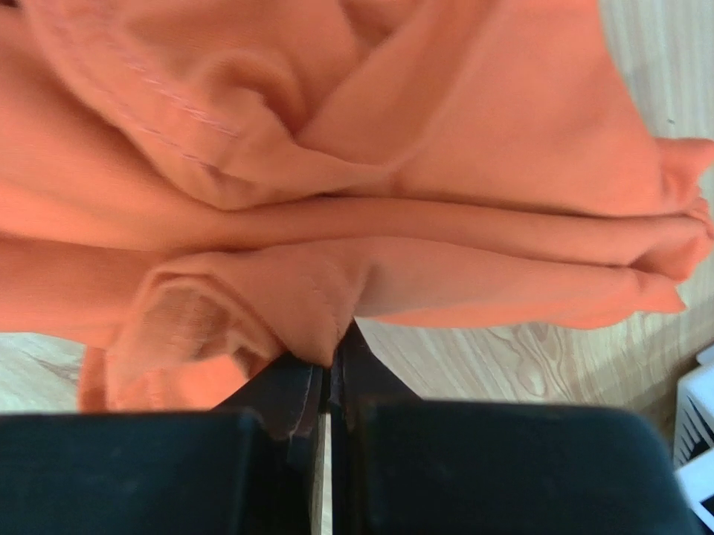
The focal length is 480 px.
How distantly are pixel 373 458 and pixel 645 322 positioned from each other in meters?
0.330

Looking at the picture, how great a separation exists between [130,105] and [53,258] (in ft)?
0.170

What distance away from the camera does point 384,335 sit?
0.231 meters

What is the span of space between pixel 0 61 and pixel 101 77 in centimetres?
2.1

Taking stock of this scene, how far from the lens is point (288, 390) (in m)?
0.085

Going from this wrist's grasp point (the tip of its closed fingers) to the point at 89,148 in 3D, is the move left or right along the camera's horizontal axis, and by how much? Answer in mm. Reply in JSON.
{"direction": "left", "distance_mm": 46}

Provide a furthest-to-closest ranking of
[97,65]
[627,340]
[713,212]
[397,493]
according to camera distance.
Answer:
[627,340], [713,212], [97,65], [397,493]

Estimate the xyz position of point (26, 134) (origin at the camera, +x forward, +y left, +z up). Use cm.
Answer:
(9.3, 6.8, 2.7)

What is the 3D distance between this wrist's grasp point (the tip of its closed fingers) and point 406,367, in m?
0.112

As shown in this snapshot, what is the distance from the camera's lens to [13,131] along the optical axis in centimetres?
9.2

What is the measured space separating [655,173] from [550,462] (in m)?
0.169

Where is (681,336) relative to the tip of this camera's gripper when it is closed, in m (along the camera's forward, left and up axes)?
(0.187, -0.229, -0.030)

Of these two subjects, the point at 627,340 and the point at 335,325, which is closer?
the point at 335,325

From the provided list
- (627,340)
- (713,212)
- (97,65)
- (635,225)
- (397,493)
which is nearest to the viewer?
(397,493)

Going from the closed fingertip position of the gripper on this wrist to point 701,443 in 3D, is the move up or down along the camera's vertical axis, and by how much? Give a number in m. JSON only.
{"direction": "down", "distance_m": 0.103}

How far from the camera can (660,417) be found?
1.295ft

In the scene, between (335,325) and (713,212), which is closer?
(335,325)

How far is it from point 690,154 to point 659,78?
0.050 meters

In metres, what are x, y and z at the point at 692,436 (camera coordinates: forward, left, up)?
(0.352, -0.237, -0.120)

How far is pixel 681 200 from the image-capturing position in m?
0.186

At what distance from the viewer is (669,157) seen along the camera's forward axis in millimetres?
178

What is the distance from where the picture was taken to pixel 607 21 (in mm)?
184

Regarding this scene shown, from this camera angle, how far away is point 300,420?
0.230ft

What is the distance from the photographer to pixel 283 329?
101 mm

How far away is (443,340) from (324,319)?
0.158 m

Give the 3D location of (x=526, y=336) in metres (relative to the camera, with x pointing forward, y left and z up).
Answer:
(0.274, -0.094, -0.039)
